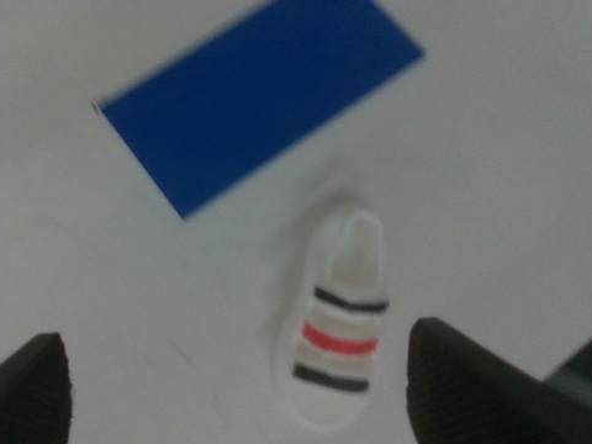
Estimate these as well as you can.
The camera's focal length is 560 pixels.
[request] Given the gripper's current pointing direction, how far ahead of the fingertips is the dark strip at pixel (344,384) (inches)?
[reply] Approximately 5.4in.
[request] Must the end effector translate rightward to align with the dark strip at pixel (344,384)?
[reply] yes
